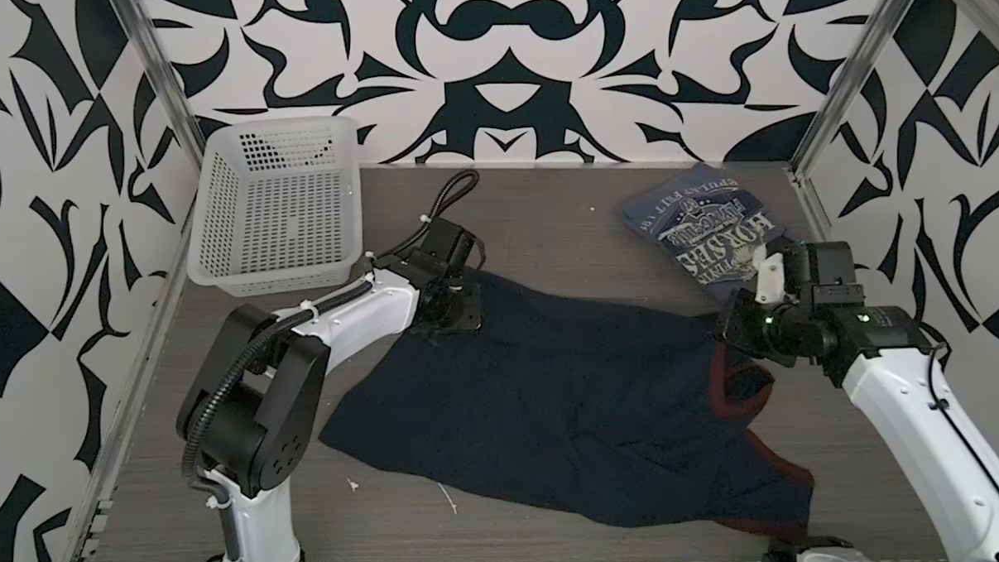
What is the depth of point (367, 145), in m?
1.244
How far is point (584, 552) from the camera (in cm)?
80.3
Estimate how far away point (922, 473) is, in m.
0.478
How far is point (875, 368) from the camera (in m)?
0.528
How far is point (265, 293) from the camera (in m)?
1.010
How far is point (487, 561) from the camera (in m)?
0.793
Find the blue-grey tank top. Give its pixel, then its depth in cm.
(707, 218), 110.2 cm
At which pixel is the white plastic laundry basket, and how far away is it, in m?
(278, 200), 1.170 m
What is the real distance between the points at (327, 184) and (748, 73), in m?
0.801
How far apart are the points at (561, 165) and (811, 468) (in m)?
0.679
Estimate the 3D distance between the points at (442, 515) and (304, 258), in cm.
48.9
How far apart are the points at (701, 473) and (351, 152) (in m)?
0.758
